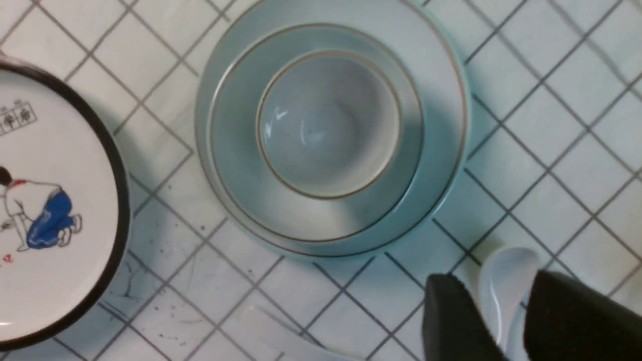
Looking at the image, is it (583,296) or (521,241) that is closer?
(583,296)

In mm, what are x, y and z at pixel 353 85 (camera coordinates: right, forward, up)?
(14, 280, 63)

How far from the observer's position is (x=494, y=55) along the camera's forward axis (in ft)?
1.031

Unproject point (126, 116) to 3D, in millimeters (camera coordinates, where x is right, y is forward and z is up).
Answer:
(-138, 310, 49)

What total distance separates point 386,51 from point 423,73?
0.028 m

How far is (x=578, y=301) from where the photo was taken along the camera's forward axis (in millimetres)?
96

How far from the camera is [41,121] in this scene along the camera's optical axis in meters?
0.300

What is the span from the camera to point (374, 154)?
11.61 inches

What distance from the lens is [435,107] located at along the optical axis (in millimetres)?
300

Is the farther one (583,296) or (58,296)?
(58,296)

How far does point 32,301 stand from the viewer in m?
0.305

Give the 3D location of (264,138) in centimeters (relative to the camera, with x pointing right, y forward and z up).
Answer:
(-4.3, 30.0, 3.4)

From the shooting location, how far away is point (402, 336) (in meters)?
0.322

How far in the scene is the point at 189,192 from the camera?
1.028 ft

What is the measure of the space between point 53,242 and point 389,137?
9.22 inches

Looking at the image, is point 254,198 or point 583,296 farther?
point 254,198

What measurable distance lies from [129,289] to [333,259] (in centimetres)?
14.3

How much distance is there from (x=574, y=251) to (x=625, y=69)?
0.132 meters

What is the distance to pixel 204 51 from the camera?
0.309m

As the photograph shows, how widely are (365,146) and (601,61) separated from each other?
0.176 m

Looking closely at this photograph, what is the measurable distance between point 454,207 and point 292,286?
126 mm
